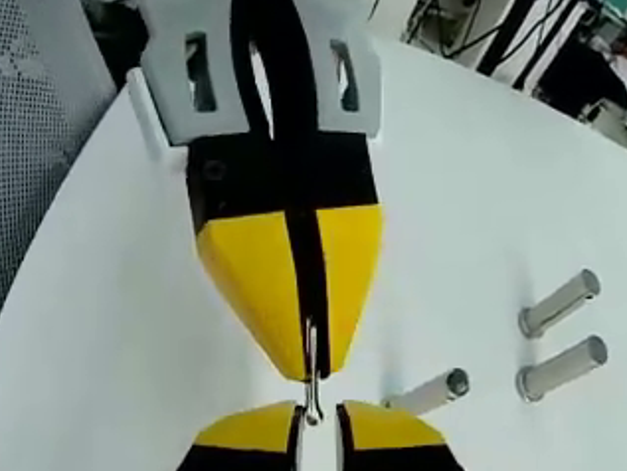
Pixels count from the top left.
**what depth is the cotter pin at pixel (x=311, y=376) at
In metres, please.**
0.108 metres

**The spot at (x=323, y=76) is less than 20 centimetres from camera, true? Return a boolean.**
true

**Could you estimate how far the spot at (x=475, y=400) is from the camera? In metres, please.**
0.225 metres

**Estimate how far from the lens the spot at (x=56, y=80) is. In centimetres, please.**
23.2 centimetres

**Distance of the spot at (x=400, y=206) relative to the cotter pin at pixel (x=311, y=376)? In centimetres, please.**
20.8 centimetres

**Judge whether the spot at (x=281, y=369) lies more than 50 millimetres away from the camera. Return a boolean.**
true

